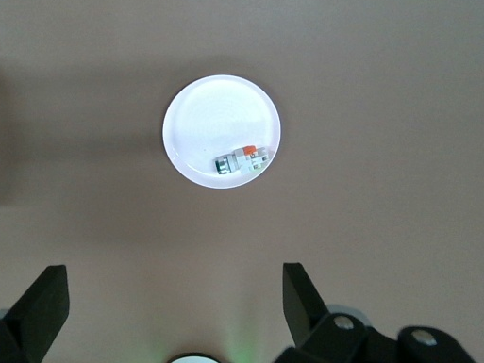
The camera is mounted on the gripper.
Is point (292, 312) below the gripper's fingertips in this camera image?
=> yes
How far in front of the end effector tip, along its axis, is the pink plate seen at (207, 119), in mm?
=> 425 millimetres
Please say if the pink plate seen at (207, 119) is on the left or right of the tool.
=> right
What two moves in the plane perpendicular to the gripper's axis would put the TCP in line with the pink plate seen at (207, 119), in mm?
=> right 27 millimetres, then up 41 millimetres
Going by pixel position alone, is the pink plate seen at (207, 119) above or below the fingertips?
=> above
